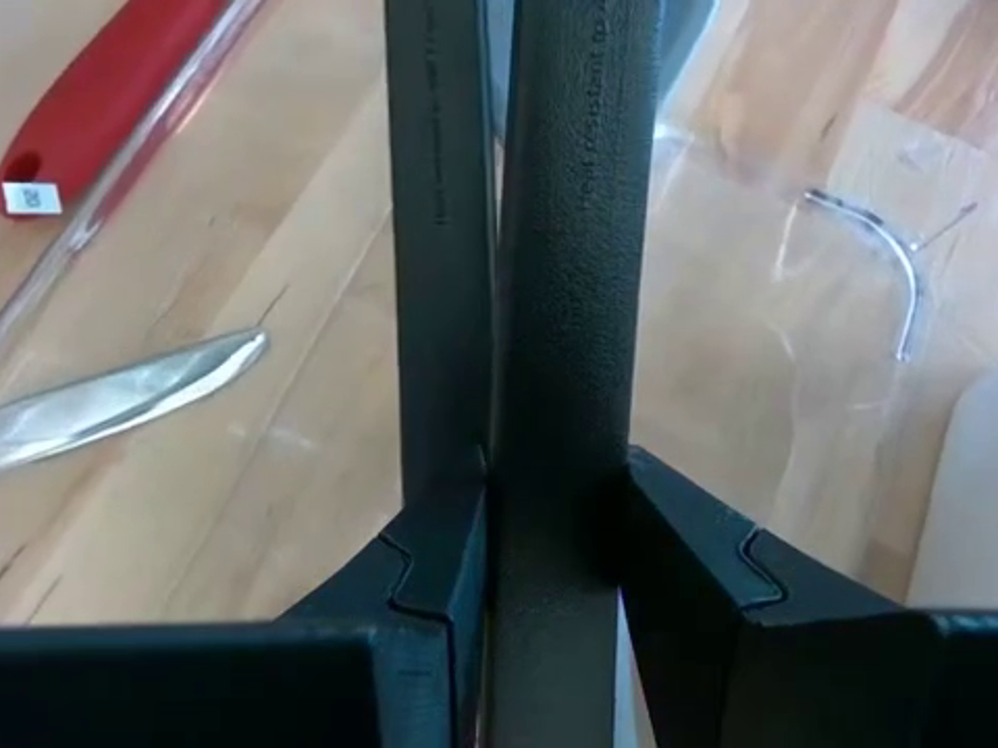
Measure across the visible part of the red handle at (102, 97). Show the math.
Physical span ≈ 2.4 cm
Edge pixels: (66, 69), (135, 122)
Span in pixels = √((135 − 66)² + (122 − 69)²) = 87 px
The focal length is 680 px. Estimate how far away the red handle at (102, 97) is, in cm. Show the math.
Depth = focal length × physical span ÷ span in pixels = 680 × 2.4 ÷ 87 = 18.8 cm
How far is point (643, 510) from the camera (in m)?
0.086
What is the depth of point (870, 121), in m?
0.207
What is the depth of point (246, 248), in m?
0.186
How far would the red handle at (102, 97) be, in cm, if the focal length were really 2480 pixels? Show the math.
Depth = focal length × physical span ÷ span in pixels = 2480 × 2.4 ÷ 87 = 68.4 cm
